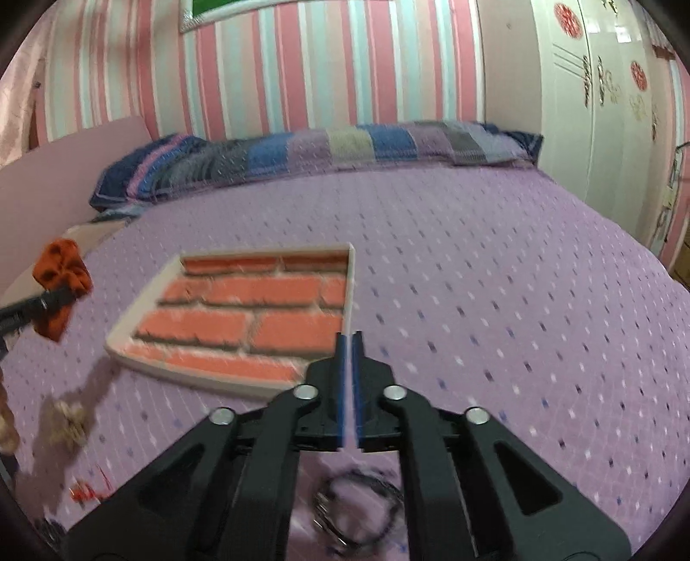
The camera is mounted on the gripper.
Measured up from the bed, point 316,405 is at 15.4 cm.
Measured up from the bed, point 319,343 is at 0.0 cm.
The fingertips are 12.2 cm off the bed.
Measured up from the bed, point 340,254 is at 1.9 cm.
